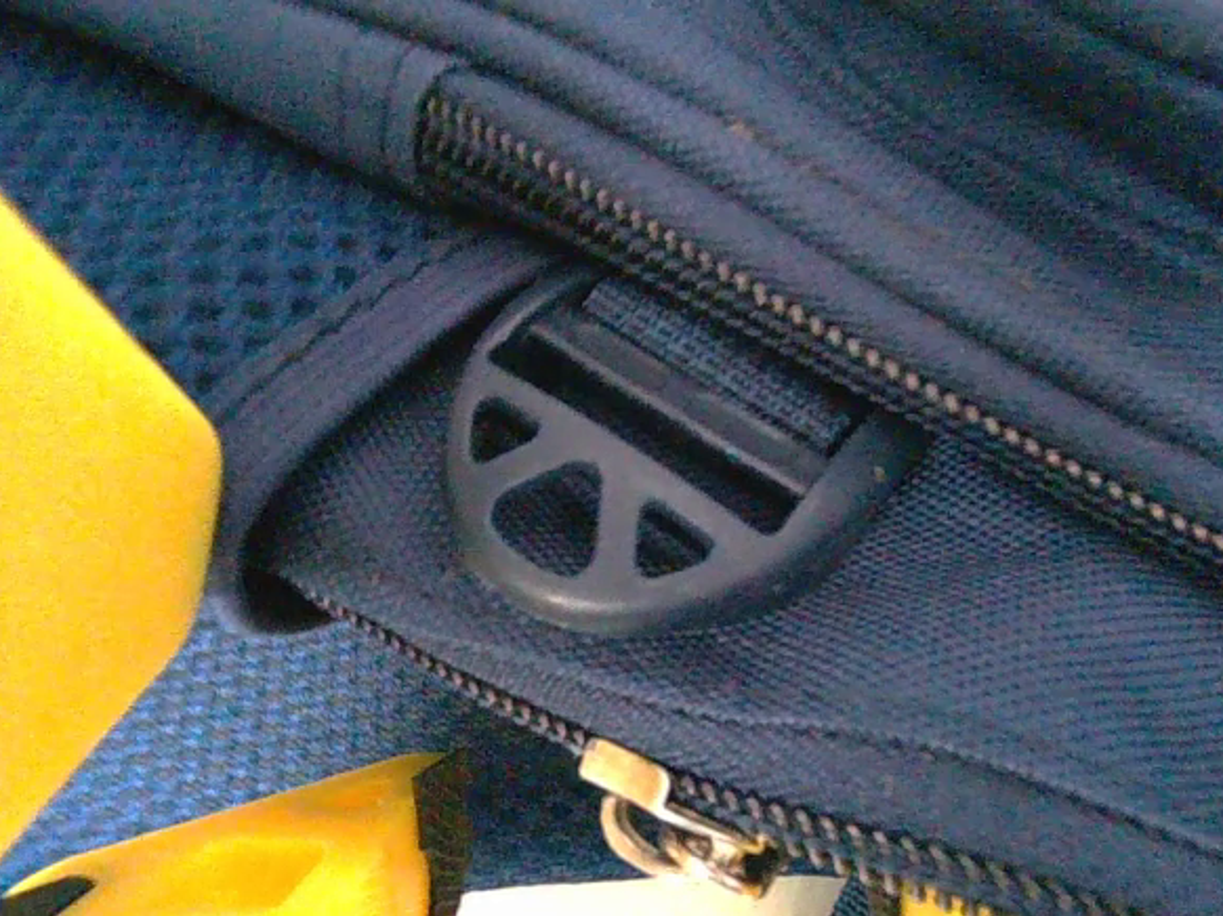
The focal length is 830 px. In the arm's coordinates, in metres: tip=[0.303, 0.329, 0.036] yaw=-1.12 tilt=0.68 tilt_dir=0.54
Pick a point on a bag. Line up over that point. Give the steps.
Bag: pixel (944, 345)
Where the gripper would land: (665, 799)
Offset right in the picture ≈ 0.025 m
Offset up in the picture ≈ 0.040 m
Picture right, in the arm's axes = (cos(yaw), sin(yaw)) = (cos(-1.12), sin(-1.12)) = (0.436, -0.900)
Picture up, in the arm's axes = (-sin(yaw), cos(yaw)) = (0.900, 0.436)
Move = offset right × picture right + offset up × picture up = 0.025 × (0.436, -0.900) + 0.040 × (0.900, 0.436) = (0.047, -0.005) m
Goal = tip + move = (0.303, 0.329) + (0.047, -0.005) = (0.350, 0.324) m
Distance to move = √(0.047² + (-0.005)²) = 0.047 m
Lined up before the move (within 0.02 m)? 0.047 ≥ 0.02, so no
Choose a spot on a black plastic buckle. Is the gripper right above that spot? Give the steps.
Black plastic buckle: pixel (627, 503)
Where the gripper would land: (665, 799)
Offset right in the picture ≈ 0.000 m
Offset up in the picture ≈ 0.027 m
Picture right, in the arm's axes = (cos(yaw), sin(yaw)) = (cos(-1.12), sin(-1.12)) = (0.436, -0.900)
Picture up, in the arm's axes = (-sin(yaw), cos(yaw)) = (0.900, 0.436)
Move = offset right × picture right + offset up × picture up = 0.000 × (0.436, -0.900) + 0.027 × (0.900, 0.436) = (0.024, 0.012) m
Goal = tip + move = (0.303, 0.329) + (0.024, 0.012) = (0.327, 0.341) m
Distance to move = √(0.024² + 0.012²) = 0.027 m
Lined up (within 0.02 m)? 0.027 ≥ 0.02, so no
